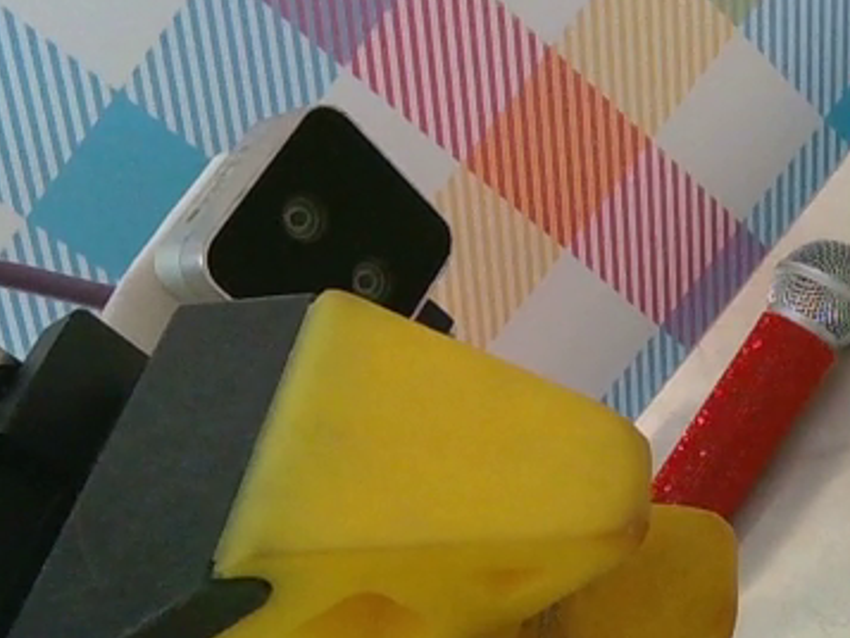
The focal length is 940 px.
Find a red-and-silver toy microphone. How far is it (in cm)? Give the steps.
Pixel: (763, 386)
Edges: (731, 359), (809, 405)
Apparent size = sqrt((809 - 731)**2 + (405 - 359)**2) = 91 px
True size ~ 4.1 cm
Distance = focal length * true size / apparent size = 940 * 4.1 / 91 = 42.4 cm
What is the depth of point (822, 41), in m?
0.599
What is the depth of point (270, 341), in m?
0.098
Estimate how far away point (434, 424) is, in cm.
8.8
